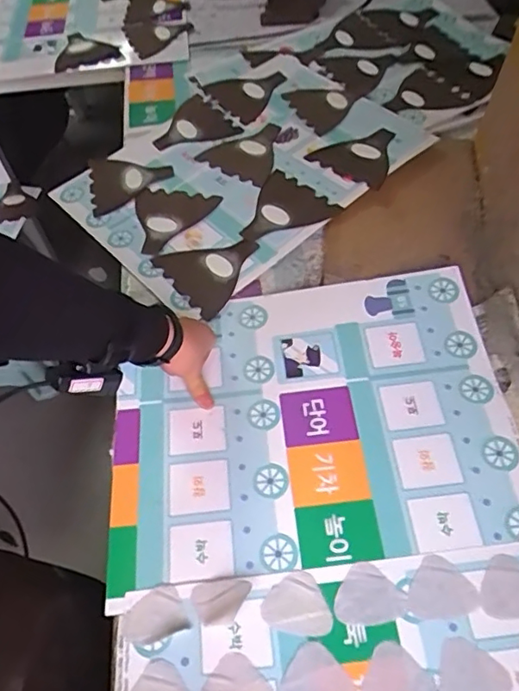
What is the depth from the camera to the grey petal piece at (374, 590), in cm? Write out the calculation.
Edges: (335, 598), (406, 598)
Real size across the view: about 6.8 cm
Size in pixels = 406 - 335 = 71 px
Focal length: about 550 px
Depth = focal length * real size / size in pixels = 550 * 6.8 / 71 = 52.7 cm
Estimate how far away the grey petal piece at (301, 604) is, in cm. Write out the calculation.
Edges: (261, 614), (332, 614)
Real size across the view: about 6.8 cm
Size in pixels = 332 - 261 = 71 px
Depth = focal length * real size / size in pixels = 550 * 6.8 / 71 = 52.7 cm
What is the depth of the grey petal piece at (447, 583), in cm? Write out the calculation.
Edges: (407, 596), (478, 595)
Real size across the view: about 6.8 cm
Size in pixels = sqrt((478 - 407)^2 + (596 - 595)^2) = 71 px
Depth = focal length * real size / size in pixels = 550 * 6.8 / 71 = 52.7 cm
